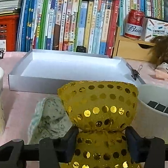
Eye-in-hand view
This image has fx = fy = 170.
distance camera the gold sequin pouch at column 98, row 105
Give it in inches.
4.9 inches
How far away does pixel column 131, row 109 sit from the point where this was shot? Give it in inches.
5.1 inches
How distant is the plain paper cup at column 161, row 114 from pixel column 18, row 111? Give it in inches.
9.1 inches
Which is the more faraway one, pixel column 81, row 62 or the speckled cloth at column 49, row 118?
pixel column 81, row 62
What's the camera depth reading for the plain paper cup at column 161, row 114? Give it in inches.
6.5 inches
